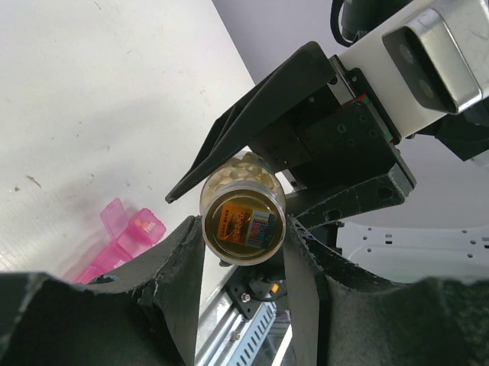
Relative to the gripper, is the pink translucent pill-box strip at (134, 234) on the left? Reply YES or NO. YES.
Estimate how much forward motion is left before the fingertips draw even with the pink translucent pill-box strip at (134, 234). About 0.085 m.
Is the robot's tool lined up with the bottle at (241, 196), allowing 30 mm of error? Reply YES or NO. YES.
